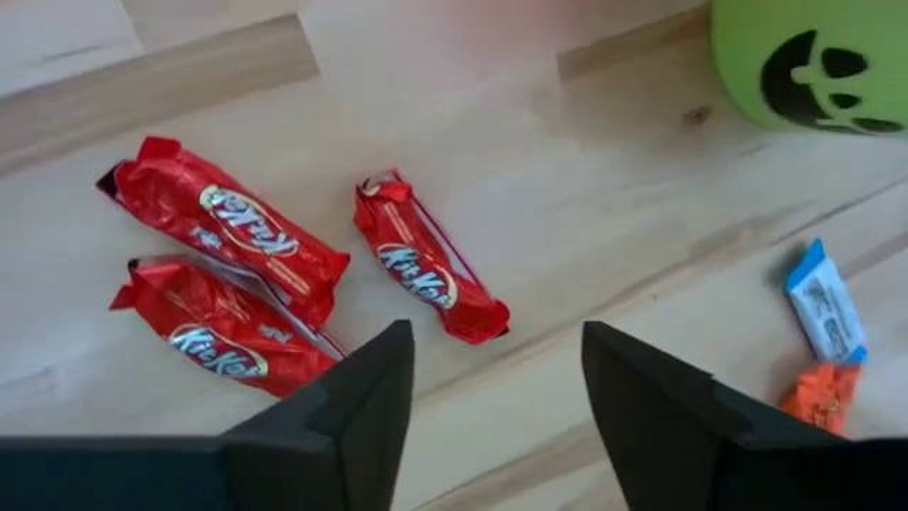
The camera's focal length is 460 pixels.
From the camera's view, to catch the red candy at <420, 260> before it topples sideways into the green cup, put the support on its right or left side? right
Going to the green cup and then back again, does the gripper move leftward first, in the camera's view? no
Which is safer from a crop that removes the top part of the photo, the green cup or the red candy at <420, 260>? the red candy
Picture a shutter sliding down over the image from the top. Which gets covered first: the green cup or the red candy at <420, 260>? the green cup
